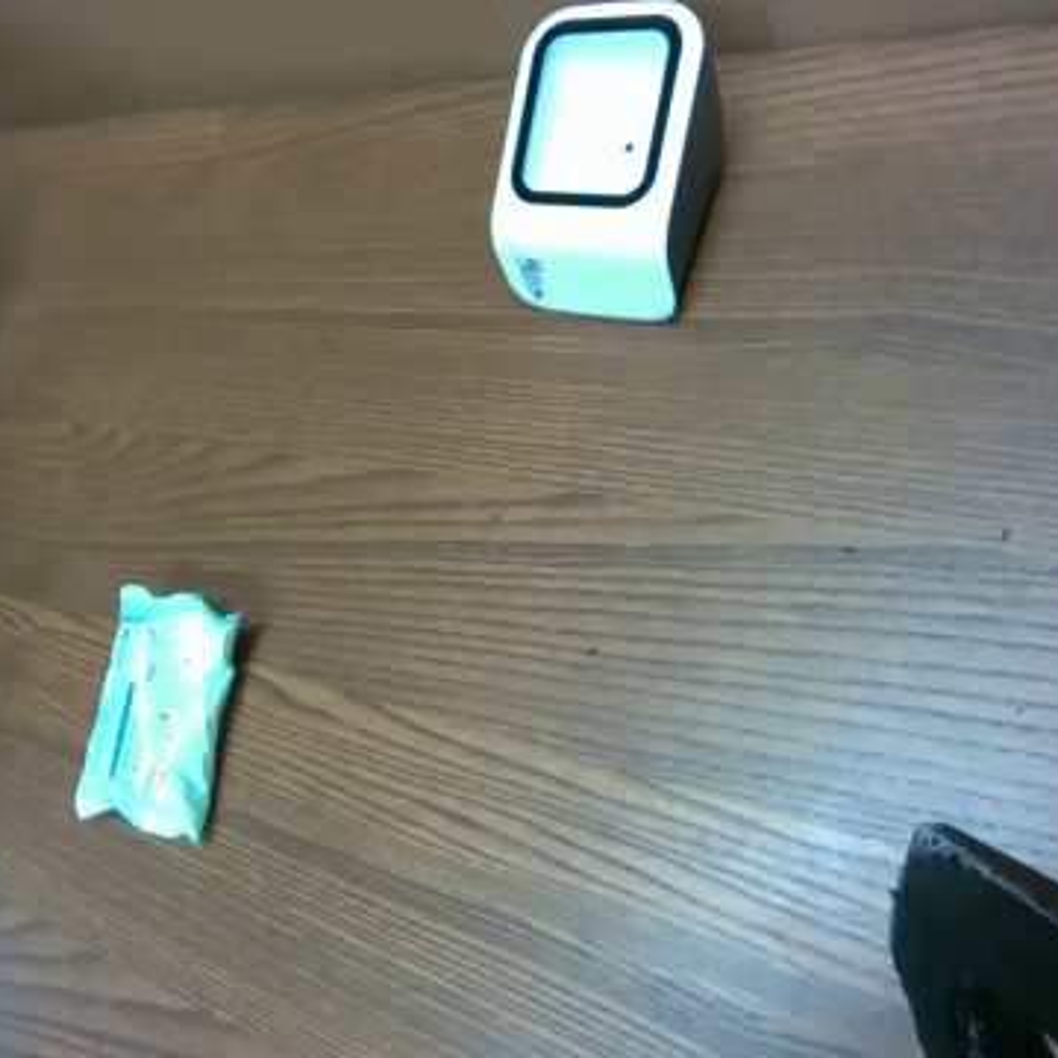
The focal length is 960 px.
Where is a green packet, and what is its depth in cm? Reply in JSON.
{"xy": [148, 780], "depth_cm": 48.9}
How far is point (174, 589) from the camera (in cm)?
55.1
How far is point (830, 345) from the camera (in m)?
0.427
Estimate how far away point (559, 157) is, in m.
0.440
